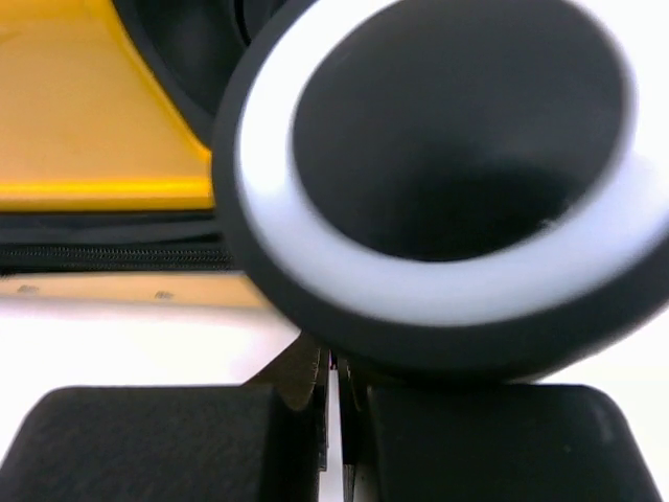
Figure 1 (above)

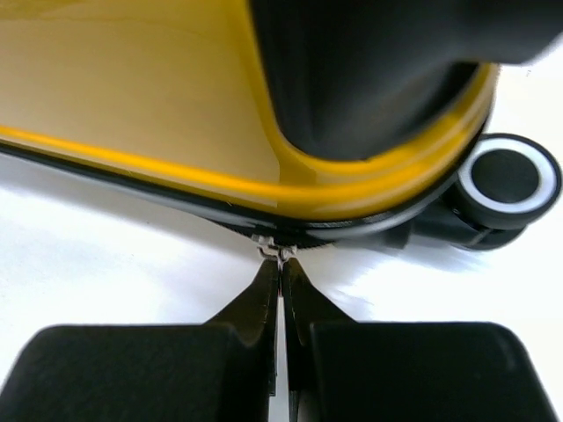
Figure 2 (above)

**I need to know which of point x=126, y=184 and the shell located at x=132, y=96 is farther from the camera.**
Point x=126, y=184

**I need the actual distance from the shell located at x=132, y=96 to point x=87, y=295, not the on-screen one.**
Roughly 232 mm

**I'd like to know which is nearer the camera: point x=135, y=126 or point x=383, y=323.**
Point x=383, y=323

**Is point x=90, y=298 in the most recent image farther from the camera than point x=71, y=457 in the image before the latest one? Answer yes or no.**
Yes

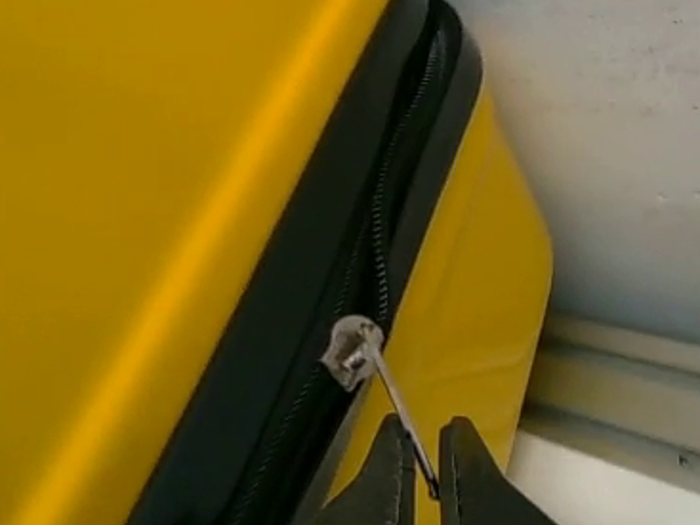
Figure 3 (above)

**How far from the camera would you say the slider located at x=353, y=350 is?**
Roughly 155 mm

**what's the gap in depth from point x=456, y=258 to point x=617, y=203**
Roughly 36 mm

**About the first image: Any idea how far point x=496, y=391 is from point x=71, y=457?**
Roughly 34 mm

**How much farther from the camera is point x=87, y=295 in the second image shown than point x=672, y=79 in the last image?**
78 mm

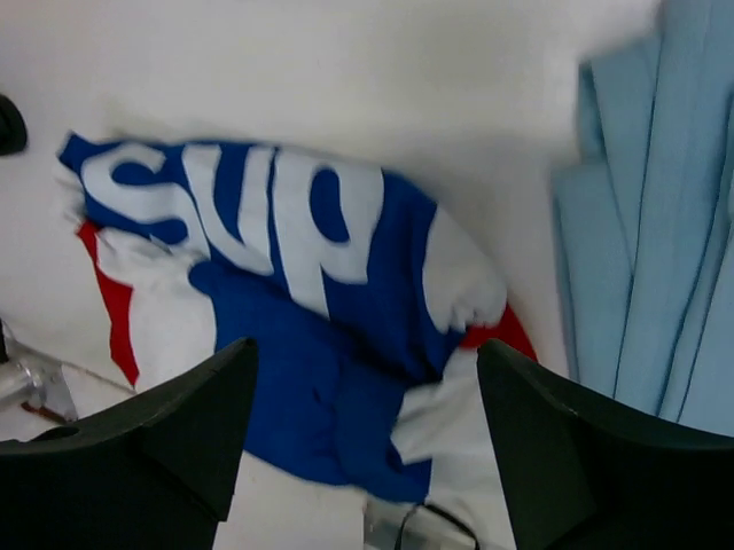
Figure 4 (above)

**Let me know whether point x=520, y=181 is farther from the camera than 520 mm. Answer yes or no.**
No

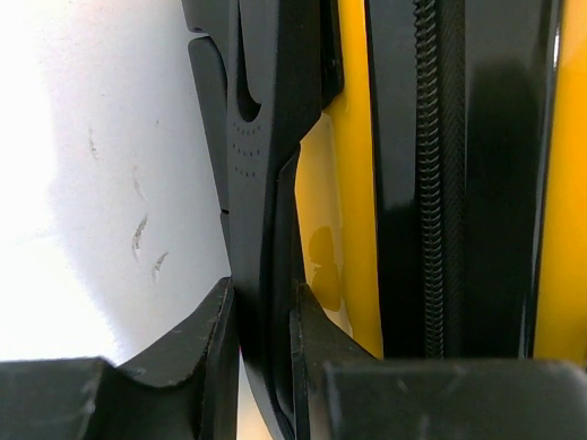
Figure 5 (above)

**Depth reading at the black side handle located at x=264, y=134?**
Roughly 98 mm

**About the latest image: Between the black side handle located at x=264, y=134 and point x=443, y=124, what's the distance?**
Roughly 38 mm

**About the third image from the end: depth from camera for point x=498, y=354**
Roughly 224 mm

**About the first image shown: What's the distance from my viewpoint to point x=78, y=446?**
Roughly 31 mm

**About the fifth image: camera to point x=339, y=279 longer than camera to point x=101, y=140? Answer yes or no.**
No

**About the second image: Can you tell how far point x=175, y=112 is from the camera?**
Roughly 79 mm

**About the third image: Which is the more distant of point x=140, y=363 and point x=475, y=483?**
Point x=140, y=363

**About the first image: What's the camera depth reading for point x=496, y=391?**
Roughly 34 mm

